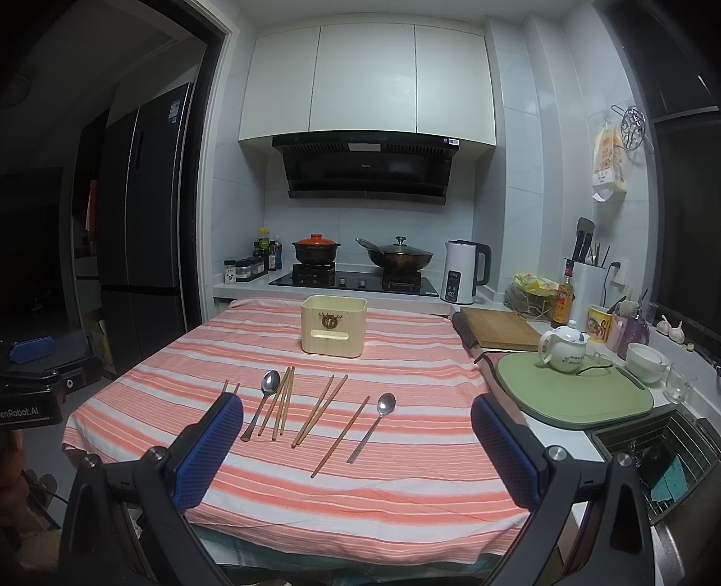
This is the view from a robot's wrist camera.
> Which is nearer in depth, the spot at pixel column 369, row 246 or the spot at pixel column 589, row 314?
the spot at pixel column 589, row 314
> Judging from the image, how far is the spot at pixel column 239, row 156 from the spot at pixel column 589, row 314?
about 170.5 cm
> Need the camera-distance difference: the spot at pixel column 239, row 156 minus the spot at pixel column 513, row 158.
about 27.2 cm
> Depth to the spot at pixel column 449, row 392, please.
about 55.5 cm
